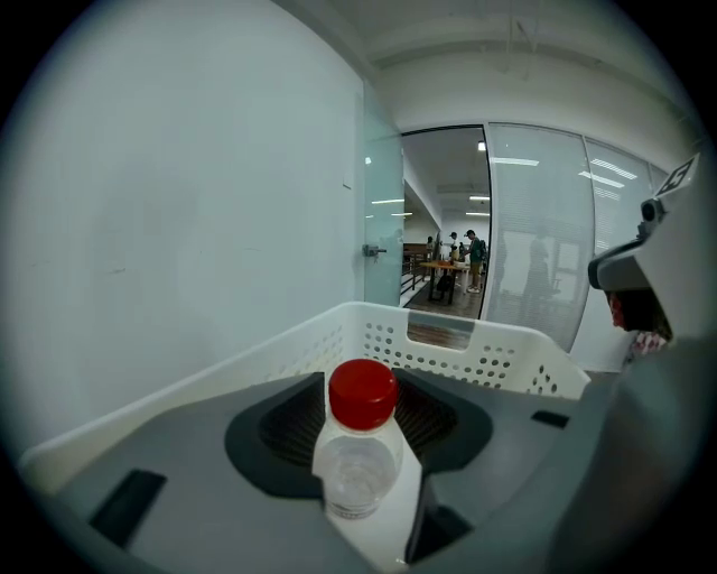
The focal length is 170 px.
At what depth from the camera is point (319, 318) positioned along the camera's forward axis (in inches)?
7.52

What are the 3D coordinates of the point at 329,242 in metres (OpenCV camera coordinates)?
(-0.145, -0.245, 0.897)

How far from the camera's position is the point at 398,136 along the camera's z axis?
1.385 metres

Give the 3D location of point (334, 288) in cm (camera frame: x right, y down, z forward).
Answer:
(-13.1, 0.6, 98.8)

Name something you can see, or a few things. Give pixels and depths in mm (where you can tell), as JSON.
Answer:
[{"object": "red cap", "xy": [361, 392], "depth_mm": 78}, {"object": "small clear bottle", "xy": [359, 455]}]

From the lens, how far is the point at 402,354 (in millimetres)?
221

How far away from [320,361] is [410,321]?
124mm

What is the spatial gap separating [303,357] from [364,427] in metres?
0.112

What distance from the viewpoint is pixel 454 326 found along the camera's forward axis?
7.34 inches

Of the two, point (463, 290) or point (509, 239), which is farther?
point (463, 290)

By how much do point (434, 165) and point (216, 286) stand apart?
317.4 centimetres

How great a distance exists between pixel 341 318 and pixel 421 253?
12.671 feet

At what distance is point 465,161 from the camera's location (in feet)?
6.238

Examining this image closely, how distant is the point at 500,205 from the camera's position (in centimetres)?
118.3

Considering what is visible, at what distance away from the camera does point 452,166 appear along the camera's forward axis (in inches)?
84.27

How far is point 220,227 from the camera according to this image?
1.427 ft

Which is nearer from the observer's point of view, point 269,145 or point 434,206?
point 269,145

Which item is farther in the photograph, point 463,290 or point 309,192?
point 463,290
